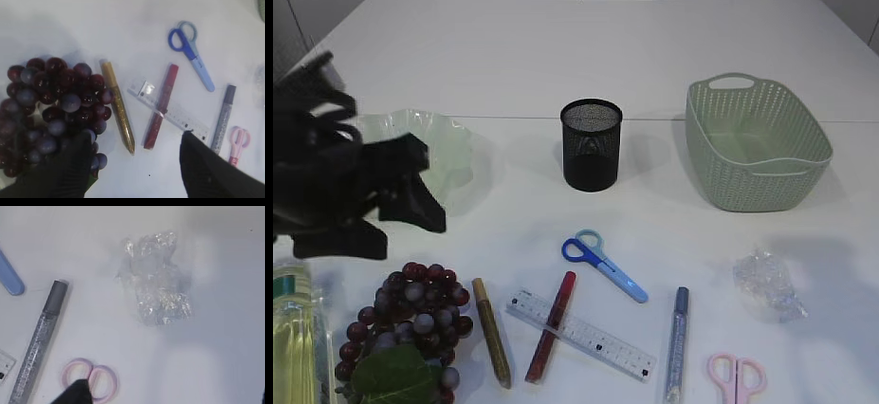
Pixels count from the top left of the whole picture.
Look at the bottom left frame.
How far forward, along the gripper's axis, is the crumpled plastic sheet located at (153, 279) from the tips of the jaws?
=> 229 mm
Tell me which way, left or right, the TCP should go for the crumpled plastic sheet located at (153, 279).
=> Left
